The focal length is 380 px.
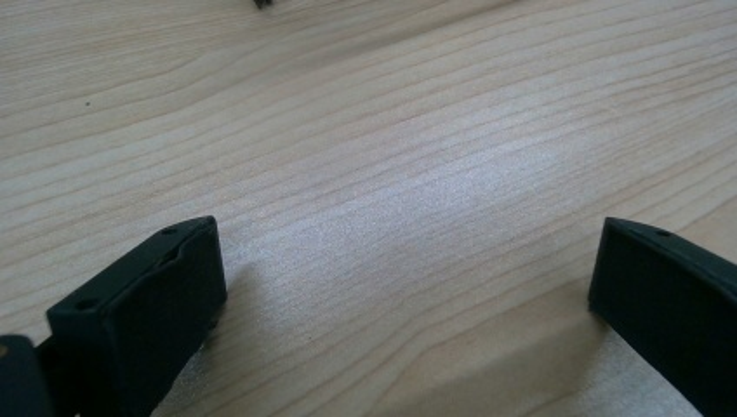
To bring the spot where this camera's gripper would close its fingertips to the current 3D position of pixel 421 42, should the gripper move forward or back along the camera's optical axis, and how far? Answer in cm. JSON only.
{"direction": "forward", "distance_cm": 2.5}

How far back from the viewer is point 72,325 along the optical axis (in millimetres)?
54

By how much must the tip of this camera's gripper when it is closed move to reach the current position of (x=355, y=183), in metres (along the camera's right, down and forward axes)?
(-0.013, -0.015, -0.002)

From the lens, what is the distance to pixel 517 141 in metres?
0.12

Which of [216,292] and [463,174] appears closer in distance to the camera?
[216,292]

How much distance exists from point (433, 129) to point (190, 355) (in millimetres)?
91

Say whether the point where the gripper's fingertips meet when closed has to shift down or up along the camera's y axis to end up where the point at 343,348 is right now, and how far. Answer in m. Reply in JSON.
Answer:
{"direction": "down", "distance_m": 0.026}

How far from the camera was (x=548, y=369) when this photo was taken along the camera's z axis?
89 mm

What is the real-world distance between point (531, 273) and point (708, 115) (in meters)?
0.09

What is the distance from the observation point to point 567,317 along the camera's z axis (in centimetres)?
9.5

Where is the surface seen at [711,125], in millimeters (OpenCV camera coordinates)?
(112, -27, 122)

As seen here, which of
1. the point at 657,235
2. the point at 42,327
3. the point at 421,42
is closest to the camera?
the point at 657,235

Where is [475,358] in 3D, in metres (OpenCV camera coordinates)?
(0.026, 0.036, 0.090)

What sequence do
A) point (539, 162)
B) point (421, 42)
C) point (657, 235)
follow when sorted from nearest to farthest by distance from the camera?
1. point (657, 235)
2. point (539, 162)
3. point (421, 42)

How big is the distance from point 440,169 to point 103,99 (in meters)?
0.11

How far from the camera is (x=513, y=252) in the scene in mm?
102

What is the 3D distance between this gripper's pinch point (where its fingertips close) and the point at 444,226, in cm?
1.4

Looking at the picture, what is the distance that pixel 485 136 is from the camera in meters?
0.12

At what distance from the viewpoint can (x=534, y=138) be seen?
119 mm

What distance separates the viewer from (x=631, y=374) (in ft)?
0.29

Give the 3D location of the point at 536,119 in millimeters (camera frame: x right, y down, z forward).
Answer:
(55, -29, 123)

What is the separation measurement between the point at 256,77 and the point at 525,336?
0.12 meters

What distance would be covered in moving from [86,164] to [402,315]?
0.344 ft

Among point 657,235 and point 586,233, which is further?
point 586,233

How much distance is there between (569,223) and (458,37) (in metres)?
0.08

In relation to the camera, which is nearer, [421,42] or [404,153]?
[404,153]

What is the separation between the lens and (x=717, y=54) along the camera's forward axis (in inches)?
5.36
